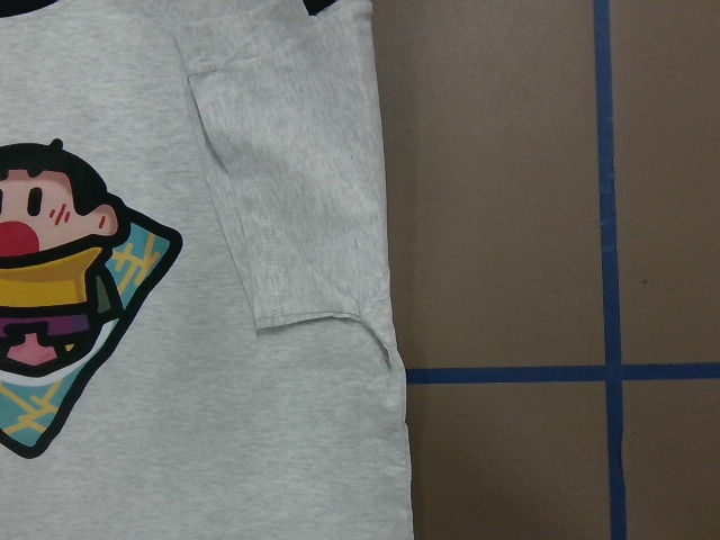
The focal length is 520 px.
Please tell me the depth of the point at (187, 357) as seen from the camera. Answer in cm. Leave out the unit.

34.3

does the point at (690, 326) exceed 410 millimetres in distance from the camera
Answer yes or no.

no

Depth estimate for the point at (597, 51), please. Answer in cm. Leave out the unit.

33.3

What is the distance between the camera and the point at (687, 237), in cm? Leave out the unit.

32.7

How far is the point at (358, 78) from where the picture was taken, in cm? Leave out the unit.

32.0

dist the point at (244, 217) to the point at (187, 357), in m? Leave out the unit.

0.100

